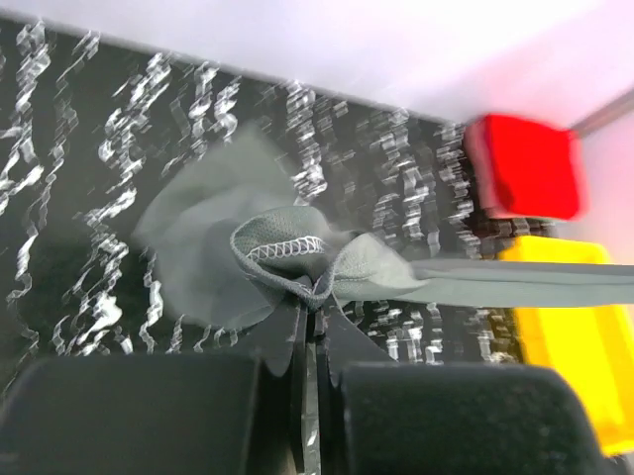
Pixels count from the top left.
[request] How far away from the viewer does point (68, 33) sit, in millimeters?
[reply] 551 millimeters
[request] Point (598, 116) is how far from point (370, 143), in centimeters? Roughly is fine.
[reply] 54 centimeters
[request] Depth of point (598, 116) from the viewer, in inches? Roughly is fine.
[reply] 33 inches
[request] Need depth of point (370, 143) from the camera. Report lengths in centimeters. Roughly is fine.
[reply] 72 centimeters
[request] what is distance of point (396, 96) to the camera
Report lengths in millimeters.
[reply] 757 millimeters
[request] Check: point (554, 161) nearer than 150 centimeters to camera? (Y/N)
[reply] Y
